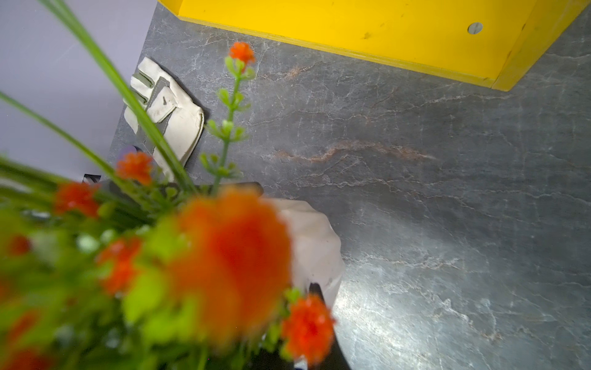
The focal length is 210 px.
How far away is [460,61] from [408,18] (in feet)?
0.206

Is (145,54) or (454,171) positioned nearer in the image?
(454,171)

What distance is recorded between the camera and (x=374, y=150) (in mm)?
207

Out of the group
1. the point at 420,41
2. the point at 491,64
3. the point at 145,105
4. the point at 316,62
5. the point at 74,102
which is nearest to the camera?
the point at 491,64

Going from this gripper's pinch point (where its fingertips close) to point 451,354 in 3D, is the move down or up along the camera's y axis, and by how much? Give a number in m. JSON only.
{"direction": "down", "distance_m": 0.079}

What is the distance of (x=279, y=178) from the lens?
25.3cm

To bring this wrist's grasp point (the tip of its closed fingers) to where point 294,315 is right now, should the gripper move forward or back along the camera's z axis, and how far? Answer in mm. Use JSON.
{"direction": "back", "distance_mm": 35}

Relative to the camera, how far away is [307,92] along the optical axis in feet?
0.811

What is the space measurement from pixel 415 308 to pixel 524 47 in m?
0.189

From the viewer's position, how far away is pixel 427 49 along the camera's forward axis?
185mm

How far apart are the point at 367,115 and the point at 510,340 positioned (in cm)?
20.0

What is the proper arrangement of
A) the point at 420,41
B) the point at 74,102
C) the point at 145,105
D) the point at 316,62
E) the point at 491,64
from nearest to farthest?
the point at 491,64 → the point at 420,41 → the point at 316,62 → the point at 145,105 → the point at 74,102

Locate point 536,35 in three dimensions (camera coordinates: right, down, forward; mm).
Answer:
(137, -76, 117)

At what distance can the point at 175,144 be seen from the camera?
34.2 cm

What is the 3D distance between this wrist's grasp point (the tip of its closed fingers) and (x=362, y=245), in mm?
125

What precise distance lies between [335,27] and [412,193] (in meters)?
0.184

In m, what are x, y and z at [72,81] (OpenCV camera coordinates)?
(-0.439, -0.178, 0.404)

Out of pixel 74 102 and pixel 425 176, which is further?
pixel 74 102

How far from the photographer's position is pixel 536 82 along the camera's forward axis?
159mm

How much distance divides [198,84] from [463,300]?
0.415m

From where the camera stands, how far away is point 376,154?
205 millimetres

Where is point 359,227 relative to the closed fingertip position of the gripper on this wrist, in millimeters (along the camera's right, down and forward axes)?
(62, -7, 110)

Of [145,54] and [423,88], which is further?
[145,54]

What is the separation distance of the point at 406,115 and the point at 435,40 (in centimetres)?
6.2

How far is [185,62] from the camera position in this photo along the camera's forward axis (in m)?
0.361

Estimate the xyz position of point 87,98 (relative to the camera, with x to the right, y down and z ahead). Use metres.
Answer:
(-0.433, -0.156, 0.427)

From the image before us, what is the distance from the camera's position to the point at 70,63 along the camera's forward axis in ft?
1.283
